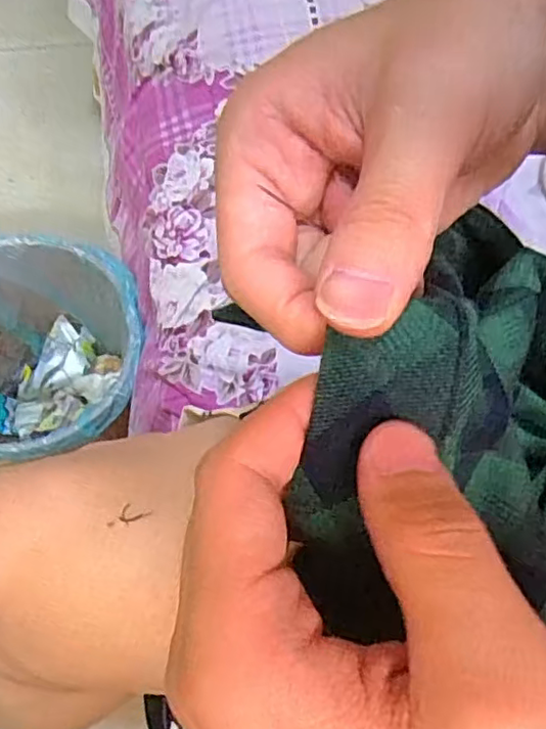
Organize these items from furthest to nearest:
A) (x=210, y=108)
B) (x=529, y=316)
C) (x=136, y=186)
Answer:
(x=136, y=186) > (x=210, y=108) > (x=529, y=316)

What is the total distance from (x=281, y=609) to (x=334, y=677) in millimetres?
14

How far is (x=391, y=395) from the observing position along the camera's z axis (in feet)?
0.457

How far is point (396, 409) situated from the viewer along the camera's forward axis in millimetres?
139

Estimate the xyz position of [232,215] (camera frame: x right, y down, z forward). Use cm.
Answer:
(-1.0, -3.7, 15.7)

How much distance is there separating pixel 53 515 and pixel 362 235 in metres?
0.167

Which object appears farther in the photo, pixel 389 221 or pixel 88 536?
pixel 88 536

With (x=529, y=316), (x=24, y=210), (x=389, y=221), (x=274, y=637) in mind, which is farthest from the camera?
(x=24, y=210)

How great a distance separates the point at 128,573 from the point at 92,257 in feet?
1.765

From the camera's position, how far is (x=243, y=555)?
0.115m

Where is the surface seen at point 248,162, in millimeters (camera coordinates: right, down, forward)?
(-6, -50, 157)

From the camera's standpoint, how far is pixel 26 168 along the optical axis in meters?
1.043

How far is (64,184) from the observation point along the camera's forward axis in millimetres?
1050

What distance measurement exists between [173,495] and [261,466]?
0.417 ft

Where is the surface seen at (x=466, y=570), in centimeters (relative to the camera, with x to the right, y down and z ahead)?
(3.4, 3.6, 10.9)

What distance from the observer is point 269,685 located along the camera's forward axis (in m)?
0.102

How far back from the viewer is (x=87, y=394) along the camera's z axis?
846mm

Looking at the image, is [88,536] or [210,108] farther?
[210,108]

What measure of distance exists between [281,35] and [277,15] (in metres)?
0.020

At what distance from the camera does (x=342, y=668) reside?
0.106 meters

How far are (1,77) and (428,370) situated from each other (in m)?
1.186

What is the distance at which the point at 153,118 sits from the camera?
0.602 metres
